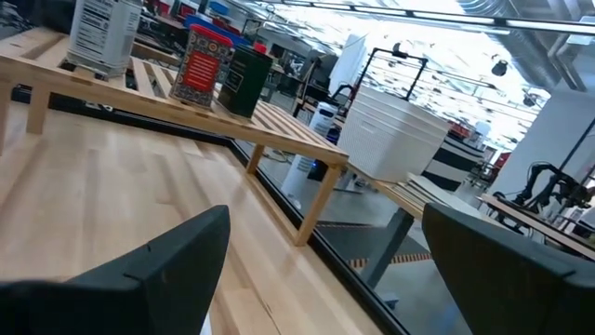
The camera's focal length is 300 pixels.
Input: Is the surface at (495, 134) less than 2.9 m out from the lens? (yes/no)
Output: no
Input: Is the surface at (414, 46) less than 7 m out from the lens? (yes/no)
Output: yes
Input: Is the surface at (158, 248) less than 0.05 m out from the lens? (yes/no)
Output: no
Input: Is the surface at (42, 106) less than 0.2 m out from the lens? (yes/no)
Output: no
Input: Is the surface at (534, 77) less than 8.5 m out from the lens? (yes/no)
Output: yes
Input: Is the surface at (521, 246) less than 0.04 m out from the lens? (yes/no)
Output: no
